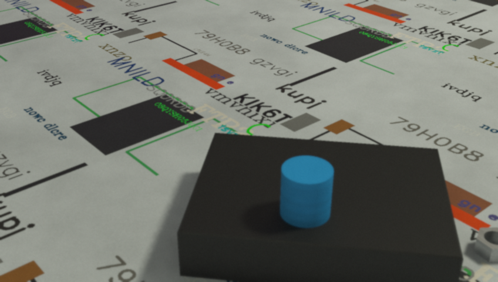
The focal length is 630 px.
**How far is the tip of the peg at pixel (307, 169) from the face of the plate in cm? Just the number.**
1.9

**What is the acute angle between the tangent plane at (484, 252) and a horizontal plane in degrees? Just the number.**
90

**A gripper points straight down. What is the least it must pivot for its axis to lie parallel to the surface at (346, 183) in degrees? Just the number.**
90

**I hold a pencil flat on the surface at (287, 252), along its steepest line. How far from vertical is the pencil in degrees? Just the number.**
0

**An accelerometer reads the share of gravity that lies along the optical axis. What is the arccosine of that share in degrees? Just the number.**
60

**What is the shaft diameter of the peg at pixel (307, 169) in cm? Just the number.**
1.9

